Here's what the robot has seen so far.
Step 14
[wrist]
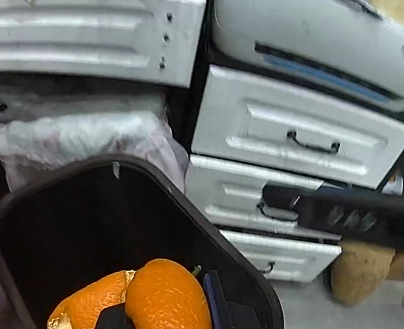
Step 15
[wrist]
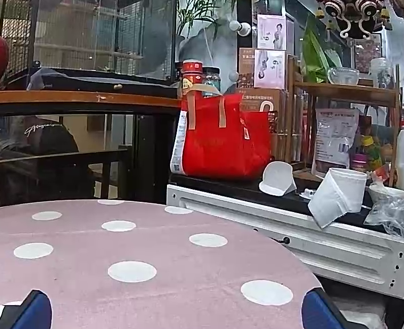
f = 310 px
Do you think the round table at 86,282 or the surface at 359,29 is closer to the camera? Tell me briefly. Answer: It looks like the round table at 86,282 is nearer.
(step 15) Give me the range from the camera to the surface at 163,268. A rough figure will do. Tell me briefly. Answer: That's 45 centimetres.
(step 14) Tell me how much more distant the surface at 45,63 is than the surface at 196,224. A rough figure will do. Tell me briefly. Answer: It's 12 centimetres deeper.
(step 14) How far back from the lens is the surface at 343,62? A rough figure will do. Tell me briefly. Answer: The surface at 343,62 sits about 42 centimetres away.
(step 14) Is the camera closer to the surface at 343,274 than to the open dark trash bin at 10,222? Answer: no
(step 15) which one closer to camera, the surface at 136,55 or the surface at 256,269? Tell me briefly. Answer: The nearer one is the surface at 256,269.
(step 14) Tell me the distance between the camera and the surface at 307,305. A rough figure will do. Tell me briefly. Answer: That's 85 centimetres.
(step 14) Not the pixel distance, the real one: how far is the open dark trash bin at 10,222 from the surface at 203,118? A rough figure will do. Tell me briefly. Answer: 35 centimetres or so.
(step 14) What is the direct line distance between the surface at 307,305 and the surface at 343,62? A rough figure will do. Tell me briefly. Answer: Best guess: 73 centimetres.
